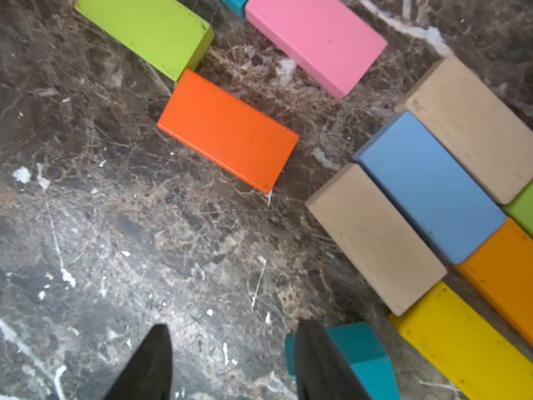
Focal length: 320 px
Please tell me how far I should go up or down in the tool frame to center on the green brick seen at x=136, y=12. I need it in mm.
76 up
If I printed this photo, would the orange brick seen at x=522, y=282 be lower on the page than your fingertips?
no
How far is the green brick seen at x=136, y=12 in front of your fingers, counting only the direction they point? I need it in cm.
10.2
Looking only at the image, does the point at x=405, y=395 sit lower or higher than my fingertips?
lower
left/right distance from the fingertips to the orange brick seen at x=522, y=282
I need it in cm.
12.2 to the right
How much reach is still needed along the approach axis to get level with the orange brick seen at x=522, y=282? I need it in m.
0.039
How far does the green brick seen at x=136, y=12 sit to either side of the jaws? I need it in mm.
48 to the left
